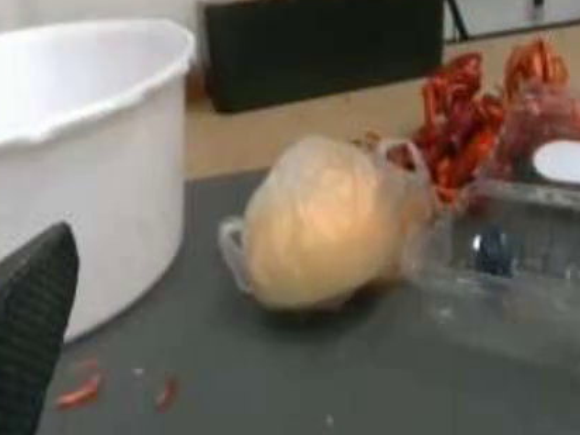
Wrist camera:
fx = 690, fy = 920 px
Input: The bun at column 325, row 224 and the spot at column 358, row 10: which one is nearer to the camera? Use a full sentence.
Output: In the comparison between the bun at column 325, row 224 and the spot at column 358, row 10, the closer to the camera is the bun at column 325, row 224.
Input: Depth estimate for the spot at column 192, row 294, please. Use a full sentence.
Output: The depth of the spot at column 192, row 294 is 364 millimeters.
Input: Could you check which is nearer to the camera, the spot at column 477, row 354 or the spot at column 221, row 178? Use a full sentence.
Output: Comparing the spot at column 477, row 354 with the spot at column 221, row 178, the nearer to the camera is the spot at column 477, row 354.
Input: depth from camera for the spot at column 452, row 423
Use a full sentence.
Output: Seen from the camera, the spot at column 452, row 423 lies at a depth of 264 millimeters.
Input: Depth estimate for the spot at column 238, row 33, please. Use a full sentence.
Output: The distance from the camera to the spot at column 238, row 33 is 594 millimeters.
